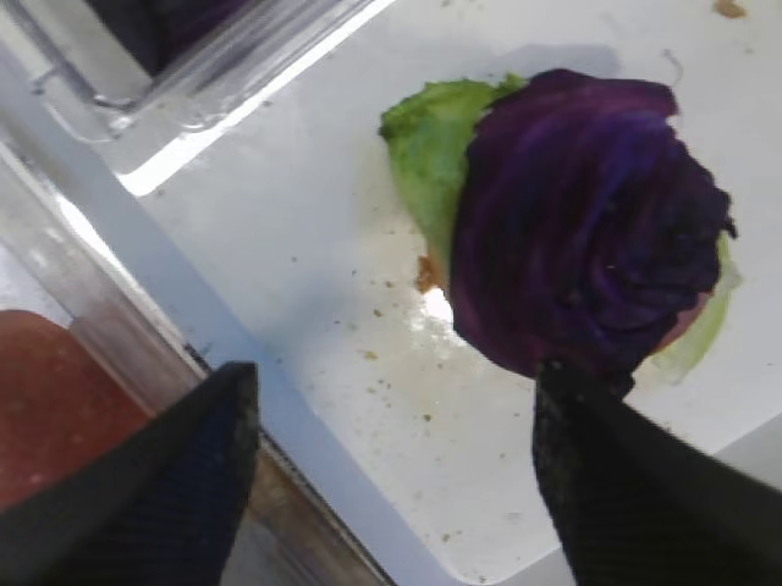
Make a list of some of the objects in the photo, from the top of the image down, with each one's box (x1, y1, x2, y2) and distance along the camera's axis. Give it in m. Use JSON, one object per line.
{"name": "white cutting board", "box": [143, 0, 782, 584], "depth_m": 0.209}
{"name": "clear plastic container", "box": [0, 0, 373, 173], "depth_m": 0.196}
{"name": "purple cabbage", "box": [87, 0, 257, 76], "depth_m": 0.183}
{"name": "purple cabbage", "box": [450, 70, 736, 380], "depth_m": 0.164}
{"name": "green lettuce leaf", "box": [380, 74, 525, 270], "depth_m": 0.186}
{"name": "clear plastic container", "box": [0, 129, 204, 415], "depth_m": 0.210}
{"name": "green lettuce leaf", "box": [651, 233, 742, 383], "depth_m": 0.219}
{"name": "red round object", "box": [0, 310, 149, 508], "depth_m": 0.171}

